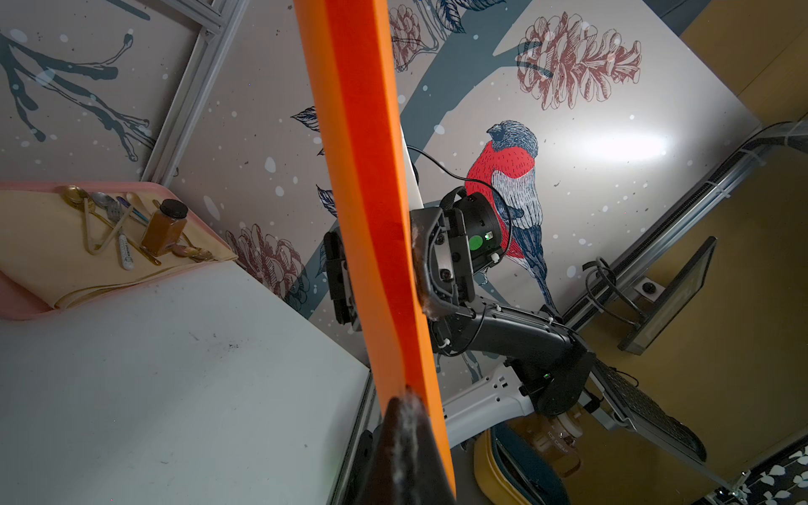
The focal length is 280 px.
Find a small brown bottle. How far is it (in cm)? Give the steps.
Pixel: (166, 223)
Edges: (153, 255), (177, 200)
Size in pixels = √((177 - 153)² + (255 - 200)²) = 60 px
Real size ≈ 11.7 cm
Distance = focal length × real size / size in pixels = 280 × 11.7 / 60 = 54.6 cm
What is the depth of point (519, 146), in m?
0.627
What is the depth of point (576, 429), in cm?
76.7
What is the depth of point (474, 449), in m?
0.726
